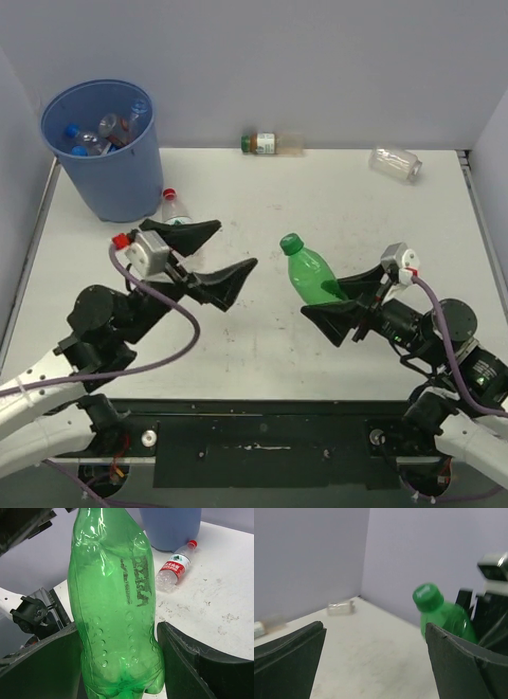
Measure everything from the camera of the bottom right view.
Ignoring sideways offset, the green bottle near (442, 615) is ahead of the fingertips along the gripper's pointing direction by 4 cm.
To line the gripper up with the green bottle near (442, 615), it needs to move 8 cm right.
